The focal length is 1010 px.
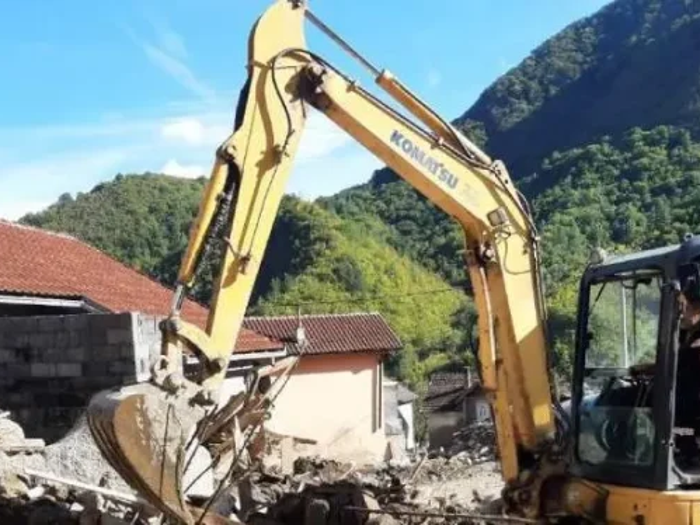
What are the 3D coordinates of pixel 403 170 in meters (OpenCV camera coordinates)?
(0.37, -0.65, 7.13)

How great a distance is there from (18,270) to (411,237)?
182 feet

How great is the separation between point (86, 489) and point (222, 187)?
3.18 metres

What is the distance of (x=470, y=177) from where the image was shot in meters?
7.23

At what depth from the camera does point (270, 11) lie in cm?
661

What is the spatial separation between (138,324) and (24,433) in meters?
1.77

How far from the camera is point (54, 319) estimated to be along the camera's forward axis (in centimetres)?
1000

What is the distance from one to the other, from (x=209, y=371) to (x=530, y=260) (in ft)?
8.57

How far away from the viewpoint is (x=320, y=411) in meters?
24.9

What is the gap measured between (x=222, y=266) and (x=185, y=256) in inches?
9.6

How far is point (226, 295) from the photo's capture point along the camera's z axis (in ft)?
20.6

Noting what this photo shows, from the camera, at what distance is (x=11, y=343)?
10265mm

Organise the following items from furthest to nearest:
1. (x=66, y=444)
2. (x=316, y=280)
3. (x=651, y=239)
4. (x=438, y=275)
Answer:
(x=438, y=275)
(x=316, y=280)
(x=651, y=239)
(x=66, y=444)

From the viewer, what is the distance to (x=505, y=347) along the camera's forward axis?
7219 mm

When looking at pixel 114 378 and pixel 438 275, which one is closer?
pixel 114 378

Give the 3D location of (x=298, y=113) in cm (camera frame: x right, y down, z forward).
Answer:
(-35, -100, 677)

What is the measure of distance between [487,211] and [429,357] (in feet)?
174

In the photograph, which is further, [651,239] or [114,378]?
[651,239]

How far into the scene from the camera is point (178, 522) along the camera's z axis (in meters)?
5.97

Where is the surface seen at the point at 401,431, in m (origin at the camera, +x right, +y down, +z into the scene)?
(1.58, 5.16, 30.93)

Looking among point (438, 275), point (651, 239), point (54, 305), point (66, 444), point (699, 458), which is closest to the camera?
point (699, 458)

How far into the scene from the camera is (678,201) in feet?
199

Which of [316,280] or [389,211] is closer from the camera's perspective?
[316,280]
